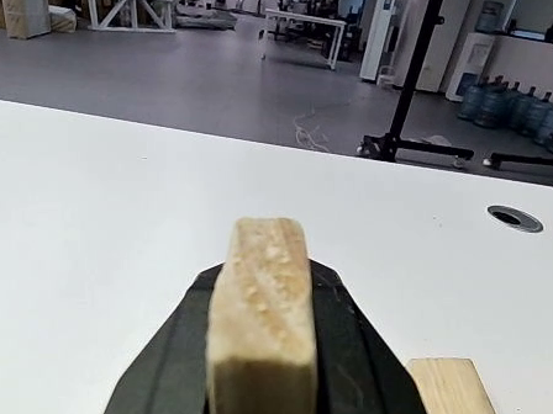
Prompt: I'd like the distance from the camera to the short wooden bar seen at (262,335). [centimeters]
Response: Approximately 5.5 centimetres.

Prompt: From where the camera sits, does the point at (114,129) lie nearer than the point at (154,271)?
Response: No.

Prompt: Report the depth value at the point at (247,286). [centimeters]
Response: Approximately 6.4 centimetres.

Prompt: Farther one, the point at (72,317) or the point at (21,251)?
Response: The point at (21,251).

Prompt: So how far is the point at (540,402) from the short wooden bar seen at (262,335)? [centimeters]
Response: Approximately 23.6 centimetres.

